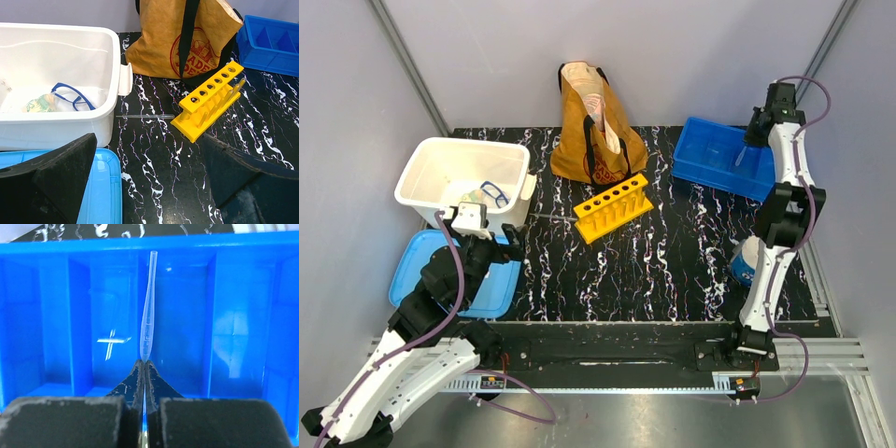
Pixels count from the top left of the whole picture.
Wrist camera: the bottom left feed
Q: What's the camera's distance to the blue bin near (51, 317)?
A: 0.294 meters
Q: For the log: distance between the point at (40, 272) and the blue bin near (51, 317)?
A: 0.067 meters
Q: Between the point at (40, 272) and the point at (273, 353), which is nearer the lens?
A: the point at (273, 353)
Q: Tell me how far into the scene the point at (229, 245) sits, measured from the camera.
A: 0.175 meters
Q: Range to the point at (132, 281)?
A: 0.270 meters
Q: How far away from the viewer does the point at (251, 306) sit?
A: 0.253 meters
